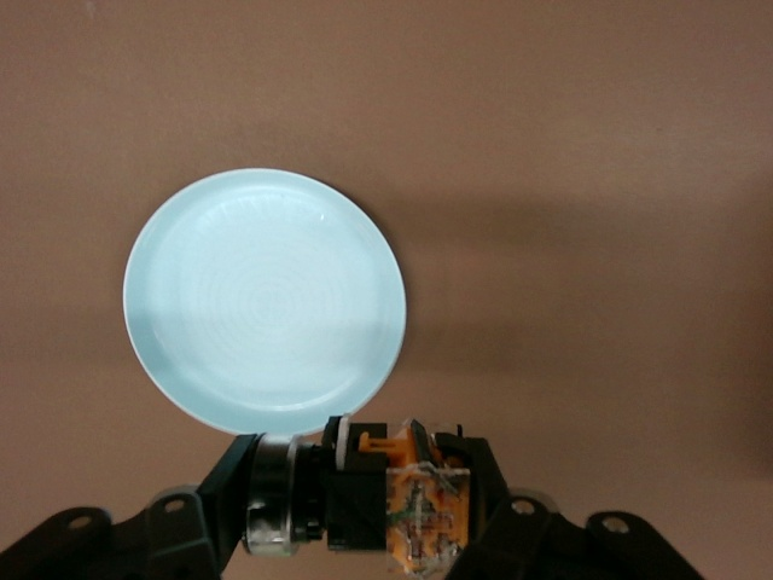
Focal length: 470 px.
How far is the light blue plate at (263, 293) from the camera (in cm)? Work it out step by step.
Physical span ≈ 18.5 cm
Opposite edges: (123, 301), (405, 301)
Apparent span = 405 - 123 = 282 px
Distance = focal length × physical span / apparent span = 470 × 18.5 / 282 = 30.8 cm
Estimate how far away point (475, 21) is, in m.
0.291
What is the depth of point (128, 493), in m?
0.360
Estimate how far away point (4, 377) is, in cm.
33.3
